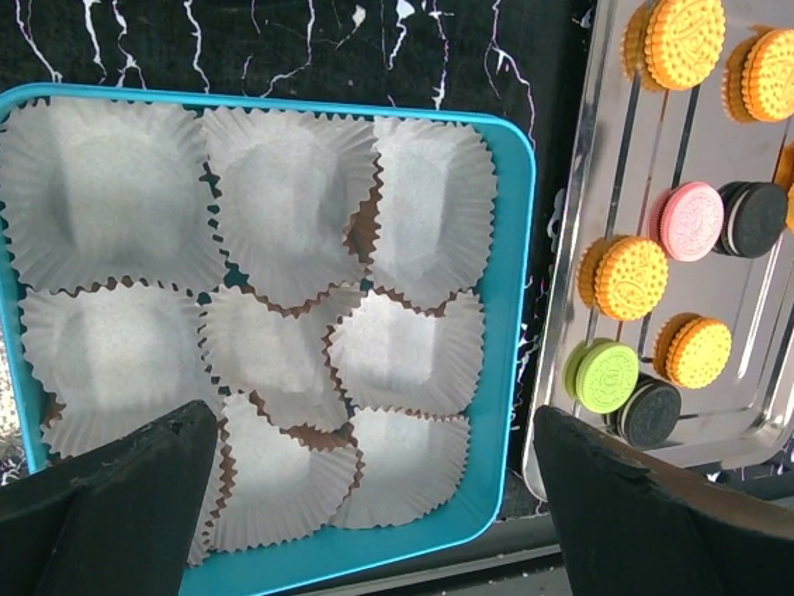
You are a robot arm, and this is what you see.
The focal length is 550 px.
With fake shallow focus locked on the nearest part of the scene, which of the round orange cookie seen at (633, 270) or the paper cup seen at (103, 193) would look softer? The round orange cookie.
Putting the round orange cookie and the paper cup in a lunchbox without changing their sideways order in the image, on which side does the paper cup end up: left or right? Left.
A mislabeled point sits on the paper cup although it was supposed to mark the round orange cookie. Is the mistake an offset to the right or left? Left.
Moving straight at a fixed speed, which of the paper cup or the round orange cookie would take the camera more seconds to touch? The round orange cookie.
